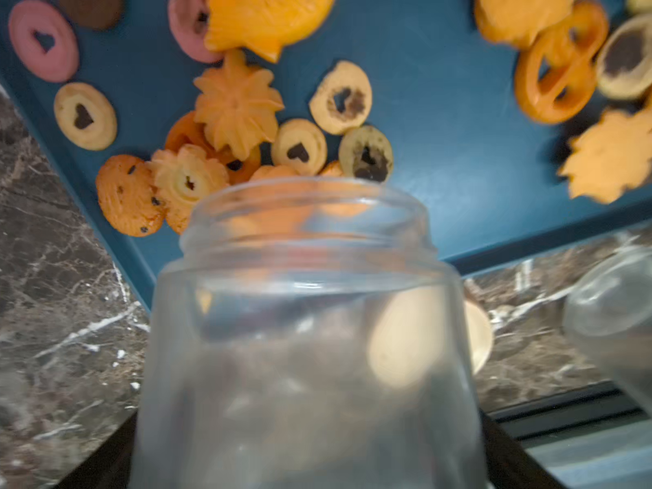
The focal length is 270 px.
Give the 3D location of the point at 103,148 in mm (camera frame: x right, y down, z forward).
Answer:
(-123, -50, 141)

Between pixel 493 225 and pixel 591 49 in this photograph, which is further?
pixel 493 225

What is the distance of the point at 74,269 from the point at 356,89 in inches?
8.12

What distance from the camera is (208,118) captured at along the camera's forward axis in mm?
127

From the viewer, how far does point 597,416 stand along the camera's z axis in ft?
0.85

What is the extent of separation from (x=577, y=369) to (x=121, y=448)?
12.05 inches

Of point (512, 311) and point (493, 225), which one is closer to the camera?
point (493, 225)

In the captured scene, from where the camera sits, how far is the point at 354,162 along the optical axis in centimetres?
14.4

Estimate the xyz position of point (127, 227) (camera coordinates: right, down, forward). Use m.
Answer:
(-0.116, -0.010, 0.151)

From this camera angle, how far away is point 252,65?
130 millimetres

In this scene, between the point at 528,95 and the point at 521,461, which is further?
the point at 528,95

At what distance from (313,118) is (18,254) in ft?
0.68

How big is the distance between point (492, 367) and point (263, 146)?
234 mm

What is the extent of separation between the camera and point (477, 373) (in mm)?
232

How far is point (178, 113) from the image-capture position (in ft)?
0.46

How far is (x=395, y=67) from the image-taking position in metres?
0.14

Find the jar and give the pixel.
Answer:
(304, 318)

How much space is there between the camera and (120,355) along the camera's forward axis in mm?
201
